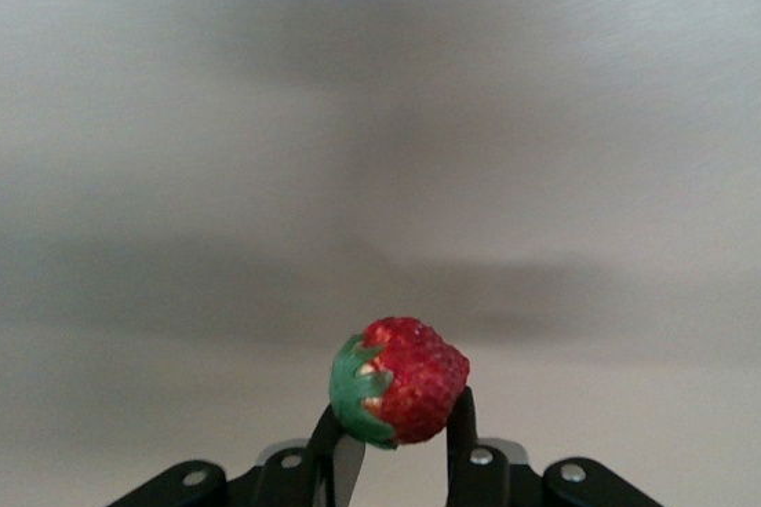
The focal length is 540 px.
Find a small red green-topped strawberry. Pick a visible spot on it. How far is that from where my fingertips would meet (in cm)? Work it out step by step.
Where the fingertips would meet: at (402, 413), depth ≈ 16.4 cm
Small red green-topped strawberry: at (399, 376), depth ≈ 12.2 cm
Ahead = object depth - fingertip depth = 12.2 - 16.4 = -4.2 cm
Right of the fingertips ≈ 0.2 cm
Down from the fingertips ≈ -2.4 cm
Distance = √(ahead² + right² + down²) = √((-4.2)² + 0.2² + (-2.4)²) = 4.8 cm
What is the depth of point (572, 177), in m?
0.179
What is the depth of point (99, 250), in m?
0.206
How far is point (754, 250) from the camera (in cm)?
18.3
